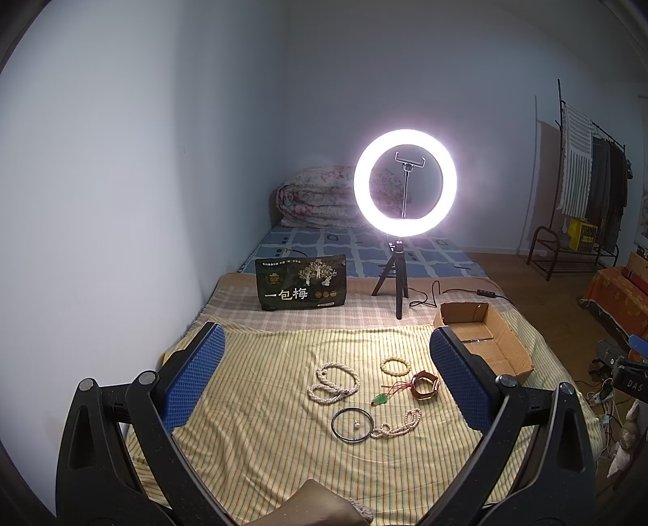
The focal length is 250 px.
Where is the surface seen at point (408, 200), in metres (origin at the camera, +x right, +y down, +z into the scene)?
(0.207, -0.137, 0.581)

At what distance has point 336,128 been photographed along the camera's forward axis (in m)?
1.59

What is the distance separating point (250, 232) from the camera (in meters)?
1.05

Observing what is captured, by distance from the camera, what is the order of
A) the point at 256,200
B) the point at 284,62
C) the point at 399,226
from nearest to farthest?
the point at 399,226 < the point at 256,200 < the point at 284,62

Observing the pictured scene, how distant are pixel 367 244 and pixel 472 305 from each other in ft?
2.18

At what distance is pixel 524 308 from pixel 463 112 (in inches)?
58.37

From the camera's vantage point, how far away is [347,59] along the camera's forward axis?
1.36 m

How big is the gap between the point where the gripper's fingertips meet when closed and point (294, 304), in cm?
54.5

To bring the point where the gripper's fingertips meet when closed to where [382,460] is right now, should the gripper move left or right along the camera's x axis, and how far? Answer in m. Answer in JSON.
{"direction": "right", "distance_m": 0.090}

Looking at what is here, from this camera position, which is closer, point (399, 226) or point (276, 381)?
point (276, 381)

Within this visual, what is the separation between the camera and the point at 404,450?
29.5 centimetres

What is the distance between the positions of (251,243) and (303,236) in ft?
0.95

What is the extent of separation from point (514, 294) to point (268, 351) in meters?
1.60

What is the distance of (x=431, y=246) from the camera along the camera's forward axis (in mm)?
1191

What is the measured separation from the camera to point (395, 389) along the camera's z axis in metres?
0.42

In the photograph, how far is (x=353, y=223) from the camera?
1394 mm

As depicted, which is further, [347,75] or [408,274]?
[347,75]

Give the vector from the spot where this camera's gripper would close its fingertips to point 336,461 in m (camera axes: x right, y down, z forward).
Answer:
(0.018, 0.283, 0.156)

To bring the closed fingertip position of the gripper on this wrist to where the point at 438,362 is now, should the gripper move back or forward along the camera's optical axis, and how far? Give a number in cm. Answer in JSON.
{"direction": "back", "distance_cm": 3.4}

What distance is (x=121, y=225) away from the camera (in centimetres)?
33.6

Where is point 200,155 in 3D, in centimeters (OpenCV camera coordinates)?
(-34.6, -27.8, 59.5)

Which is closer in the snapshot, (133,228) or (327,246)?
(133,228)

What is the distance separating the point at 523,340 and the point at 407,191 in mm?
517

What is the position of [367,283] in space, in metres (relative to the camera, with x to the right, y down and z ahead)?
(0.142, 0.092, 0.805)

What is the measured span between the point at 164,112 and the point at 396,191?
45.41 inches

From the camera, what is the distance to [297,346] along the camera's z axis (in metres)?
0.53

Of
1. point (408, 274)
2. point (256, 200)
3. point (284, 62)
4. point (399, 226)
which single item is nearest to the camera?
point (399, 226)
